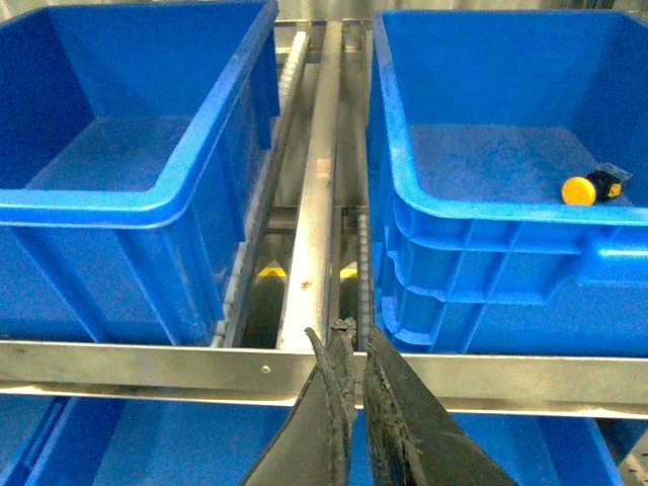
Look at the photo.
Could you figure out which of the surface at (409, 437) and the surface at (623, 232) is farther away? The surface at (623, 232).
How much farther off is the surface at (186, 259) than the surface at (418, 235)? 1.6 inches.
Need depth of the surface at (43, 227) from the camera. 9.7 inches.
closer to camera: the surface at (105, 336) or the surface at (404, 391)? The surface at (404, 391).
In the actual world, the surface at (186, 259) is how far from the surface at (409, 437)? 9.8 inches.
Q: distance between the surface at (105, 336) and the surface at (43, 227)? 5.2 inches.
